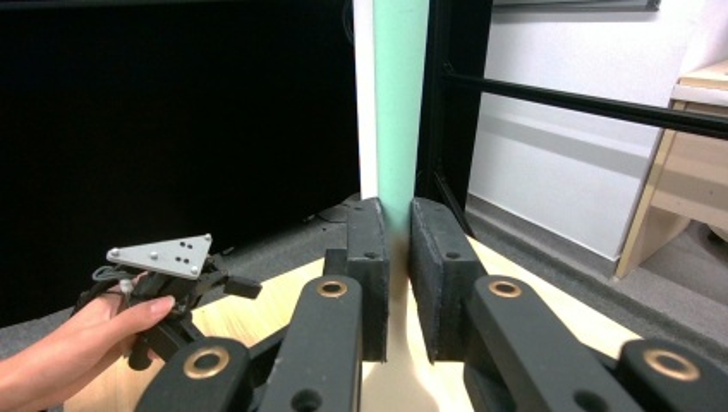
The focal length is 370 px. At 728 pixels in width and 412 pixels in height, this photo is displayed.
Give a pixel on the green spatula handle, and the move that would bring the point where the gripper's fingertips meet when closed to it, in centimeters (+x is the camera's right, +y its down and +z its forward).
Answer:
(399,103), offset (-0.1, -2.9, -2.9)

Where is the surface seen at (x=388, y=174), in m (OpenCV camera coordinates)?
(0.006, -0.008, 0.094)

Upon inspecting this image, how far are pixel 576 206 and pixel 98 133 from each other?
1793 mm

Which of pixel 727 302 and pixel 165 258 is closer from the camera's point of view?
pixel 165 258

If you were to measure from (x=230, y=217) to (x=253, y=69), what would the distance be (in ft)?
1.982

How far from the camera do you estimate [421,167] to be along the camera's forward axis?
5.503 ft

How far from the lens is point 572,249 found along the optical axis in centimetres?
165.4

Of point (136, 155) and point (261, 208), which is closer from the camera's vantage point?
point (136, 155)

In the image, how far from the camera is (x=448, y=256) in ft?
0.253

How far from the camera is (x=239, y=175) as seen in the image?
4.988ft

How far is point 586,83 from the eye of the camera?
1.401 metres

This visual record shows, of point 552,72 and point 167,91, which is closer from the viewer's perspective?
point 167,91

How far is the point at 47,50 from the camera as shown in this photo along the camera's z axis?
1.020 m

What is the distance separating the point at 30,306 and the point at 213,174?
0.745 meters

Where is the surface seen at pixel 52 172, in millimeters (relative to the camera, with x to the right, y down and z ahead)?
(-956, -102, 1138)

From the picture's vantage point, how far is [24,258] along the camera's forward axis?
1.193 m

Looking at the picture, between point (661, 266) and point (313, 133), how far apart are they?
164.0 cm

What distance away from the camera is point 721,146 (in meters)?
1.153
